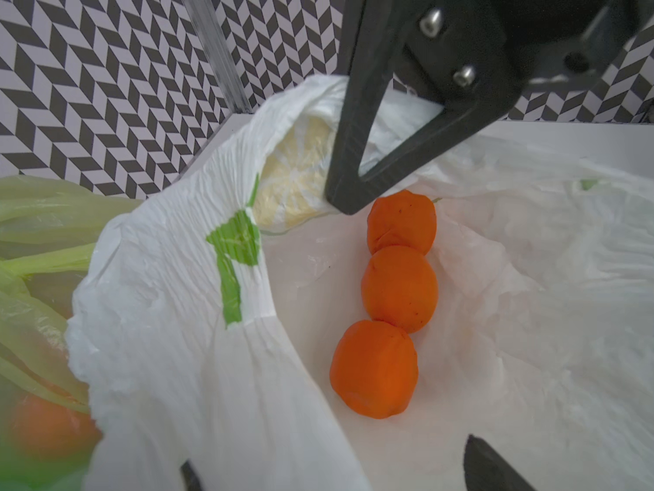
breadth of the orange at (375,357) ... 6.7 centimeters
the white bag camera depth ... 11.2 centimeters
